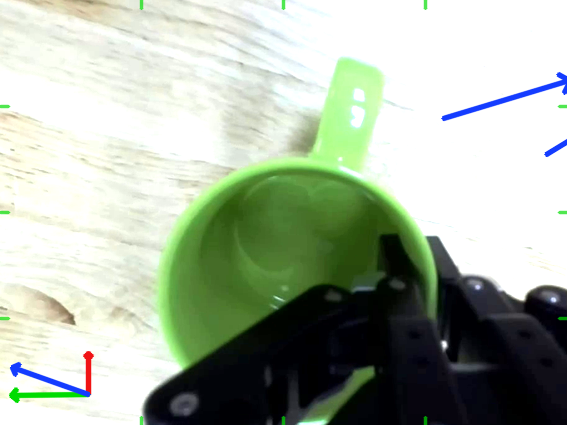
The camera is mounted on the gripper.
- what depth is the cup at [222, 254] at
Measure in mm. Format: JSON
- {"answer_mm": 202}
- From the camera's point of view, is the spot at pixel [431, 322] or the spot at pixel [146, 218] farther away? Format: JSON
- {"answer": "spot at pixel [146, 218]"}
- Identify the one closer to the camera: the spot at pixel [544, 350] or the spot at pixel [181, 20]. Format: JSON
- {"answer": "spot at pixel [544, 350]"}
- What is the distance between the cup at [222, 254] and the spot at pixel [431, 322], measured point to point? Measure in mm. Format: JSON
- {"answer_mm": 119}
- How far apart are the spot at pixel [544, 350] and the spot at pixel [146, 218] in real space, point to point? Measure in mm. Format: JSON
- {"answer_mm": 199}
